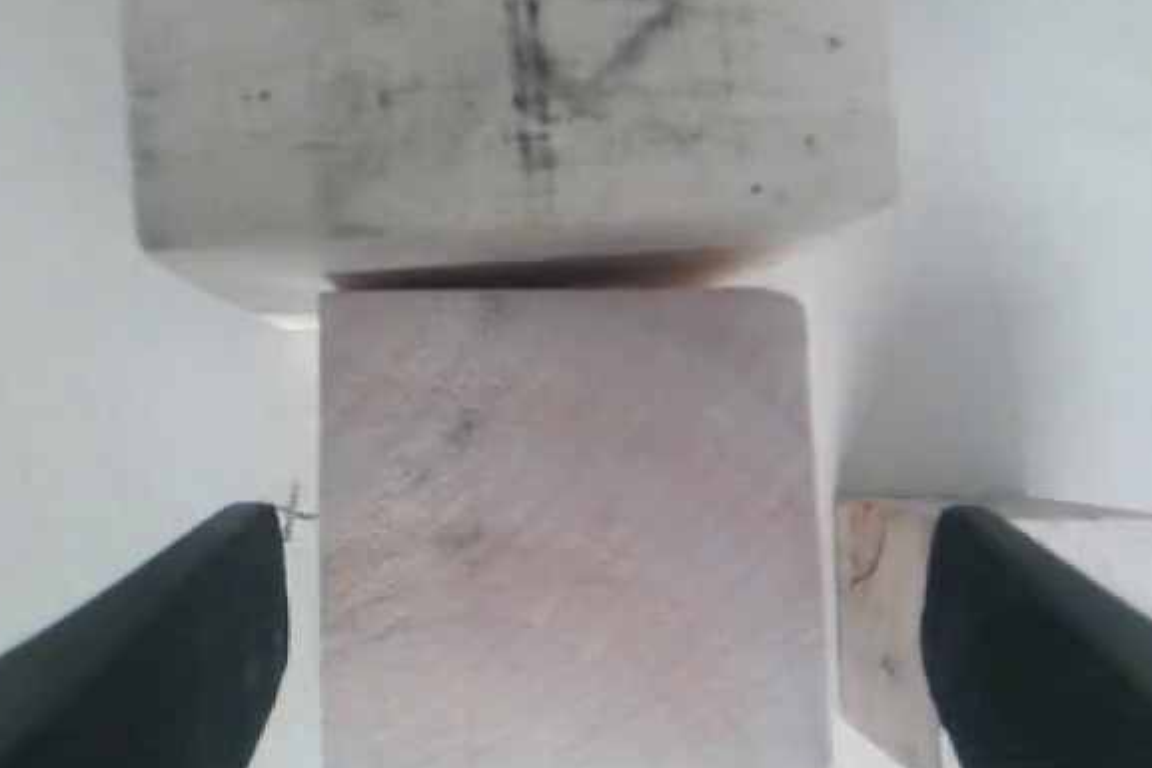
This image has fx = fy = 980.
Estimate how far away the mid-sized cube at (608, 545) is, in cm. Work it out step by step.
True size ≈ 5.5 cm
Edges: (321, 555), (816, 538)
Size in the image = √((816 - 321)² + (555 - 538)²) = 495 px
Depth = focal length · true size / size in the image = 980 · 5.5 / 495 = 10.9 cm
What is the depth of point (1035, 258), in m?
0.195
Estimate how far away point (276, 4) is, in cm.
9.6
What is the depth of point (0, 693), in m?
0.076
